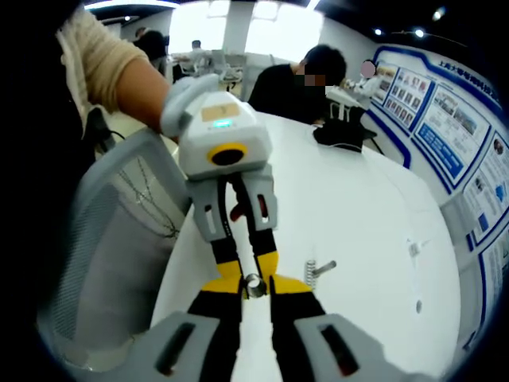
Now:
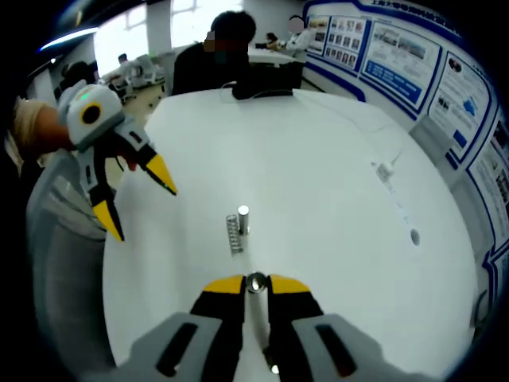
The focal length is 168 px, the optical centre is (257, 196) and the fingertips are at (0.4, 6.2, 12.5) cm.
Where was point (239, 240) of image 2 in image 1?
[313, 281]
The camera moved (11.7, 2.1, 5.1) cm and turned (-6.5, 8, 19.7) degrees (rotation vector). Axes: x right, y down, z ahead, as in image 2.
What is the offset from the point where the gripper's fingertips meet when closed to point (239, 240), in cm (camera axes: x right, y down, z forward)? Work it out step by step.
Match in image 1: (313, 281)
Lens distortion: too large to triangulate
Depth ≈ 22.1 cm
Right of the camera = (x - centre x) × depth / focal length = (239 - 257) × 22.1 / 168 = -2.4 cm
Down from the camera = (y - centre y) × depth / focal length = (240 - 196) × 22.1 / 168 = 5.8 cm
From the fingertips = (right, down, depth) - fingertips = (-2.4, 5.8, 22.1) - (0.4, 6.2, 12.5) = (-2.8, -0.4, 9.6) cm
Between the fingers? no
